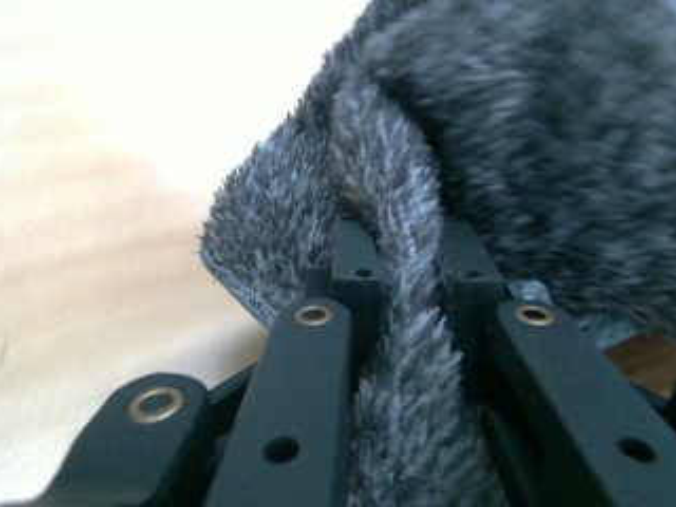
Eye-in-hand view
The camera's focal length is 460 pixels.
camera depth of point (573, 482): 5.0 cm
camera depth of point (541, 286): 11.1 cm
camera depth of point (662, 301): 9.7 cm
camera depth of point (43, 374): 17.3 cm
